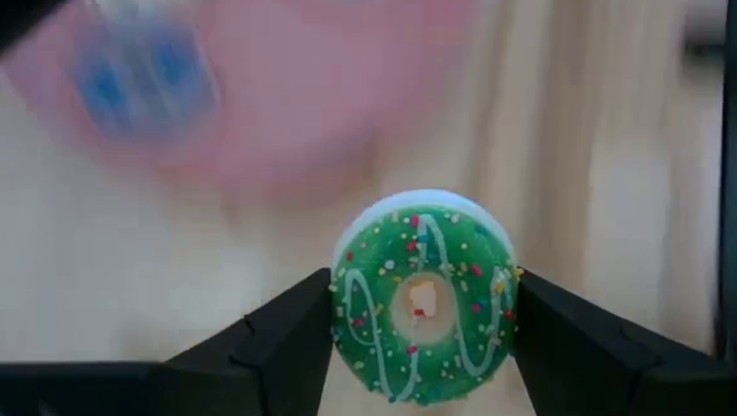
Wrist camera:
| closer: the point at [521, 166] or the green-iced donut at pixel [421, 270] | the green-iced donut at pixel [421, 270] |
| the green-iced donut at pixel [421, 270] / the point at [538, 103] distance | 10 cm |
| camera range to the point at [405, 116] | 17 cm |
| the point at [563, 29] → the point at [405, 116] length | 8 cm |
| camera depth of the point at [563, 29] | 17 cm |
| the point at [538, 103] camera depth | 17 cm |
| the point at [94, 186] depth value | 18 cm |
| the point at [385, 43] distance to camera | 17 cm |
